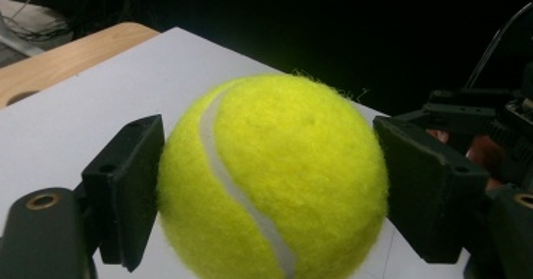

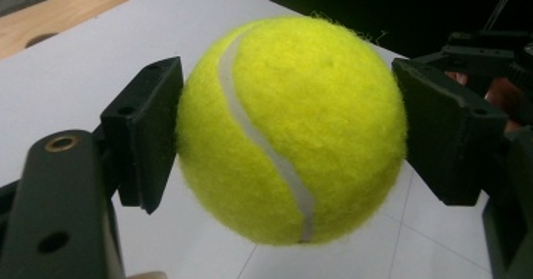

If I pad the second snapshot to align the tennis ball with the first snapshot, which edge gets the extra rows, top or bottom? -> top
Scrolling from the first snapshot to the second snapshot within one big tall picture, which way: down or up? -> down
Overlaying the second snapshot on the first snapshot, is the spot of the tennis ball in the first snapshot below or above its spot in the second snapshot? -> below
